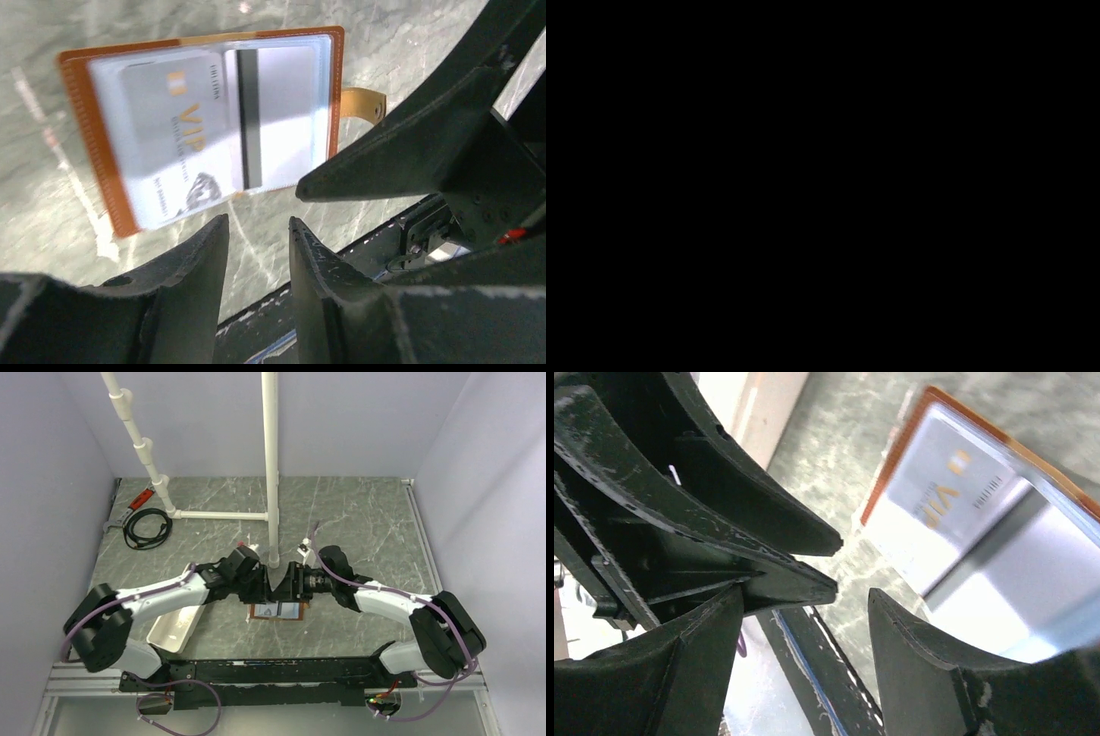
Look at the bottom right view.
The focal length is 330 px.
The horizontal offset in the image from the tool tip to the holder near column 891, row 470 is 2.1 inches to the right.
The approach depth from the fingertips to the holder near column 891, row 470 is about 3.7 inches.
